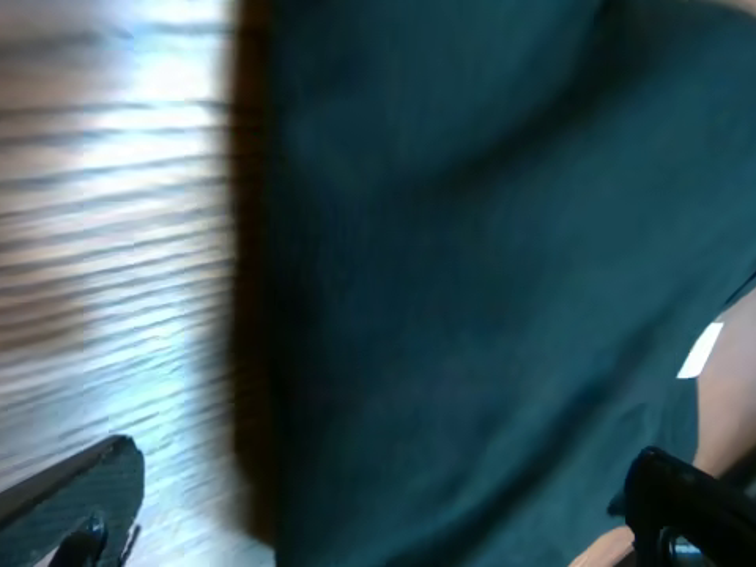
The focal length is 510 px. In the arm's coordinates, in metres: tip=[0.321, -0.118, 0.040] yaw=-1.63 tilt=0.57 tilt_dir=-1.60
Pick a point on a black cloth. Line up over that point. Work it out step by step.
Black cloth: pixel (446, 158)
Going straight down, the gripper lands at: (316, 384)
Gap right in the image ≈ 0.037 m
Gap up in the image ≈ 0.048 m
Image right, in the arm's axes = (cos(yaw), sin(yaw)) = (cos(-1.63), sin(-1.63)) = (-0.059, -0.998)
Image up, in the arm's axes = (-sin(yaw), cos(yaw)) = (0.998, -0.059)
Move = gap right · image right + gap up · image up = 0.037 · (-0.059, -0.998) + 0.048 · (0.998, -0.059) = (0.046, -0.040) m
Goal = tip + move = (0.321, -0.118) + (0.046, -0.040) = (0.367, -0.158) m
Distance to move = √(0.046² + (-0.040)²) = 0.061 m
Lined up already (within 0.02 m)? 0.061 ≥ 0.02, so no
